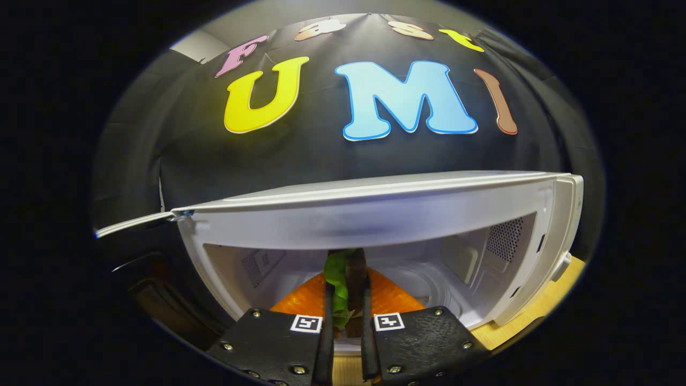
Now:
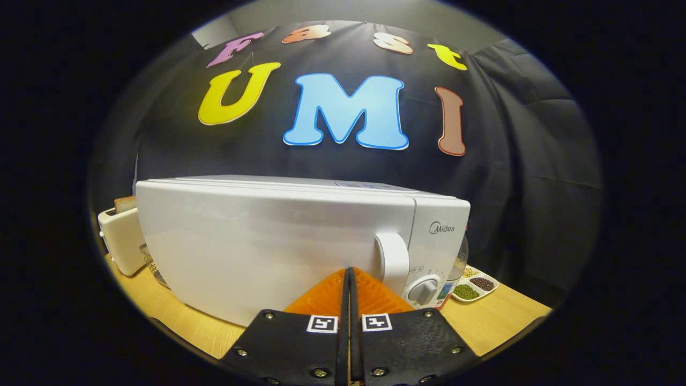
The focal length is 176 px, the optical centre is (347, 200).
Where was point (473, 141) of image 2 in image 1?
[520, 118]
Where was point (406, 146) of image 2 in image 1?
[476, 128]
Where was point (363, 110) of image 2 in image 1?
[424, 95]
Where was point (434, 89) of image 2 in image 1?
[473, 70]
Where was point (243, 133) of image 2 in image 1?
[289, 135]
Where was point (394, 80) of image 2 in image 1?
[437, 64]
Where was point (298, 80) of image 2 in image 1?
[338, 71]
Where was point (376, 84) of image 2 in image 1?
[424, 69]
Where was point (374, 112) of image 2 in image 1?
[435, 96]
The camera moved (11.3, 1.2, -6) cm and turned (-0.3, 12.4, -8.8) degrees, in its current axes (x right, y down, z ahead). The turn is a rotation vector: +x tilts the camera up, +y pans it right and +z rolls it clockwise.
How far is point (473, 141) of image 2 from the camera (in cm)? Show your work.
In image 1: (520, 118)
Lens distortion: too large to triangulate
Depth ≈ 50.1 cm
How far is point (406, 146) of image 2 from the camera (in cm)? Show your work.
In image 1: (476, 128)
Lens distortion: too large to triangulate
Depth ≈ 46.1 cm
